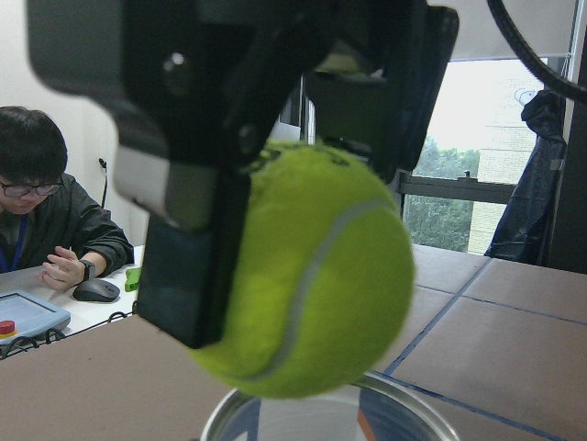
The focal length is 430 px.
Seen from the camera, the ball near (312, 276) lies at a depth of 12 centimeters.
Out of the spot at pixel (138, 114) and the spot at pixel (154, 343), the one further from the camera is the spot at pixel (154, 343).
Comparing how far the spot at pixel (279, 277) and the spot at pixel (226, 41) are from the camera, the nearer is the spot at pixel (226, 41).
